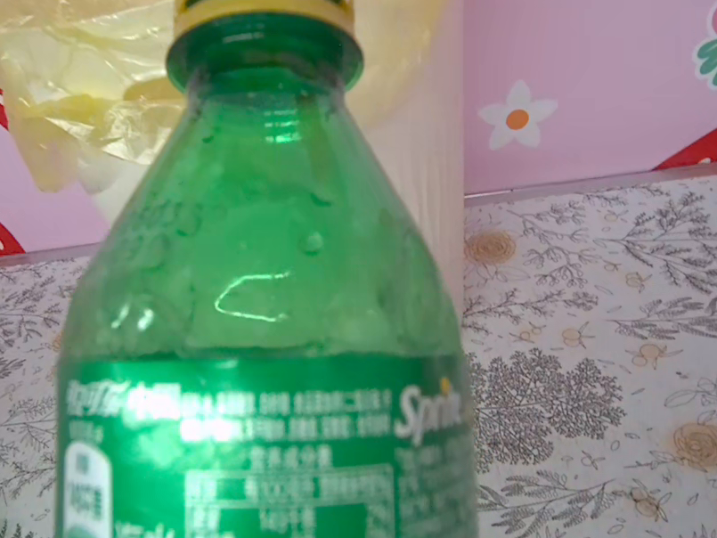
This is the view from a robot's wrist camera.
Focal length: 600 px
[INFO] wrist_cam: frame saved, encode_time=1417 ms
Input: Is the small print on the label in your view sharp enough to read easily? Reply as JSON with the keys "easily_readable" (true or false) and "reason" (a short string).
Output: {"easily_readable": false, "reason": "the small print is blurry"}
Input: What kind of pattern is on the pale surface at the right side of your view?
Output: A plant and flower print
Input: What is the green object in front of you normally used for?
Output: Holding a drink
Input: Please tell me the depth of the point at 93,57 as seen from the camera. Report lengths in centimetres. Leave out the unit.
Output: 22.4
Input: I need to know which of pixel 621,332 and pixel 93,494 is farther from the camera.
Output: pixel 621,332
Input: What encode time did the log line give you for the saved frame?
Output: 1417 ms
